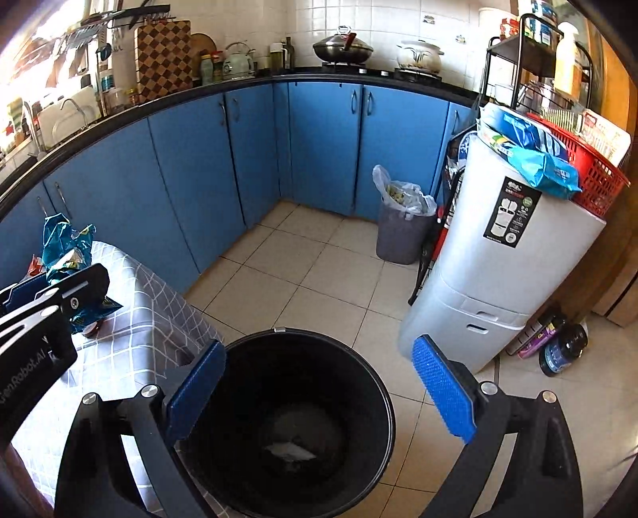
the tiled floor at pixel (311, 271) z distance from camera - 108 cm
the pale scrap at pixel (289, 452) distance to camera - 34 cm
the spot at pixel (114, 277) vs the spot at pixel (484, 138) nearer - the spot at pixel (114, 277)
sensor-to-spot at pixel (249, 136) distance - 97 cm
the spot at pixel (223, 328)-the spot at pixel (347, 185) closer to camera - the spot at pixel (223, 328)
